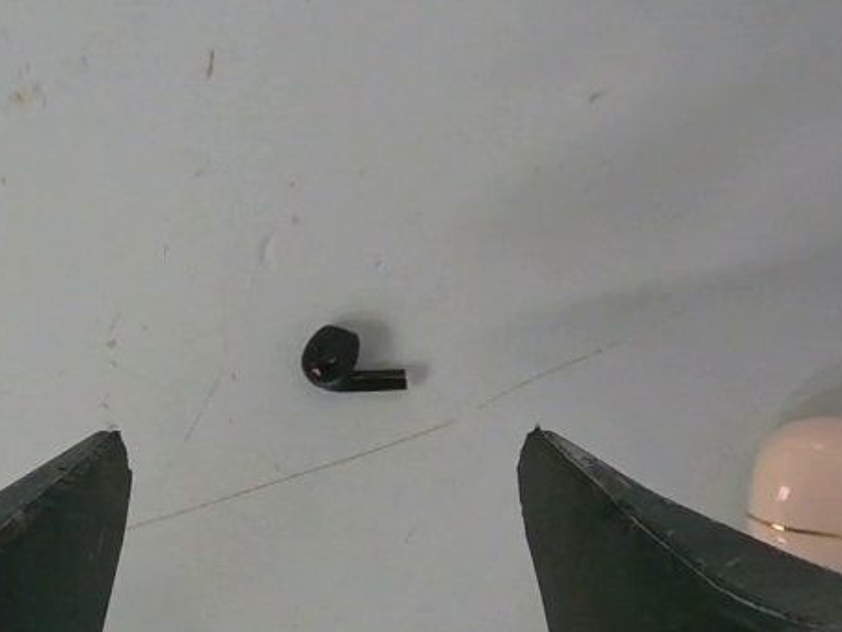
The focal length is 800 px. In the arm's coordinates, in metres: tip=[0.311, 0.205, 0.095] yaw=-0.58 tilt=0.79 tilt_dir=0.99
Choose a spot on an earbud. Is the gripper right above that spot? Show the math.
Earbud: at (332, 351)
Going straight down, the gripper lands at: (324, 390)
Offset right in the picture ≈ 0.003 m
Offset up in the picture ≈ 0.010 m
Picture right, in the arm's axes = (cos(yaw), sin(yaw)) = (cos(-0.58), sin(-0.58)) = (0.836, -0.548)
Picture up, in the arm's axes = (-sin(yaw), cos(yaw)) = (0.548, 0.836)
Move = offset right × picture right + offset up × picture up = 0.003 × (0.836, -0.548) + 0.010 × (0.548, 0.836) = (0.008, 0.007) m
New position = tip + move = (0.311, 0.205) + (0.008, 0.007) = (0.319, 0.212) m
Distance to move = √(0.008² + 0.007²) = 0.011 m
Lined up (within 0.02 m)? 0.011 < 0.02, so yes
